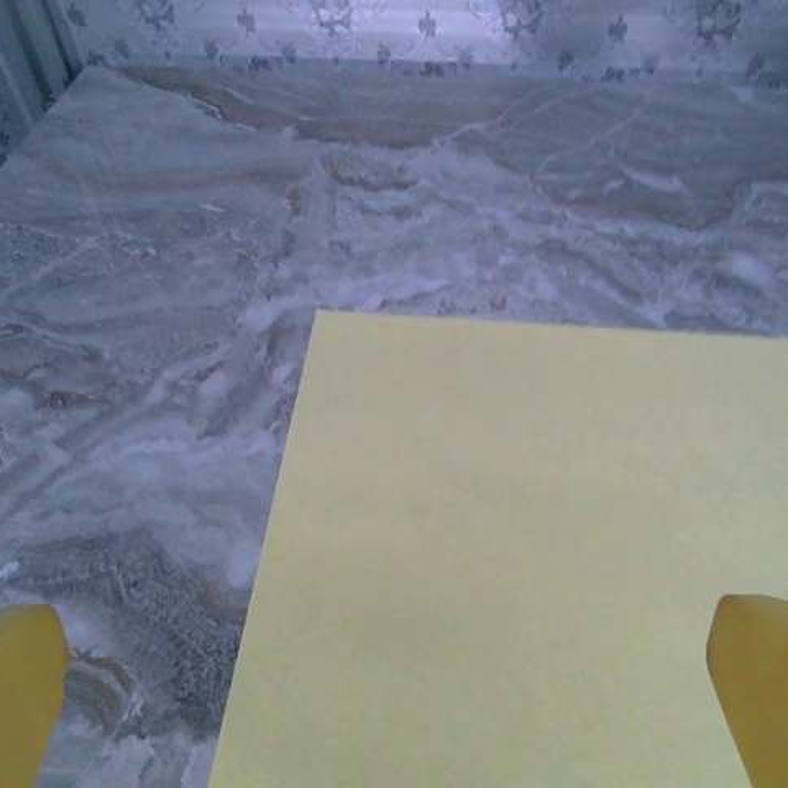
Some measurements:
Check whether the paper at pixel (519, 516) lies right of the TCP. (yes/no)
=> Yes
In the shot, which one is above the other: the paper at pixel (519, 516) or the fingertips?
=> The paper at pixel (519, 516)
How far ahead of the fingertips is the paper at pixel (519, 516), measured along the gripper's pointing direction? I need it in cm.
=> 9.9 cm
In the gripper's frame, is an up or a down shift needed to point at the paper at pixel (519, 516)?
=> Down
